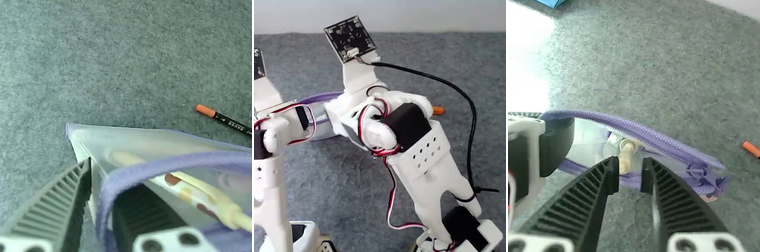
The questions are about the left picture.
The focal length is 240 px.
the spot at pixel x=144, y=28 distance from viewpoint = 34.5 centimeters
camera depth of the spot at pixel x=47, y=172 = 27.3 centimeters
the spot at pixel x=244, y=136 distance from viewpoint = 35.2 centimeters
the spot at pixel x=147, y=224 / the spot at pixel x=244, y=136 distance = 31.3 centimeters
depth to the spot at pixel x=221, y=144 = 33.6 centimeters
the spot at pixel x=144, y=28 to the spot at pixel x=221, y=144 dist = 19.7 centimeters
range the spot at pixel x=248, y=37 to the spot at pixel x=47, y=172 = 36.5 centimeters
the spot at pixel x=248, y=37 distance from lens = 39.1 centimeters
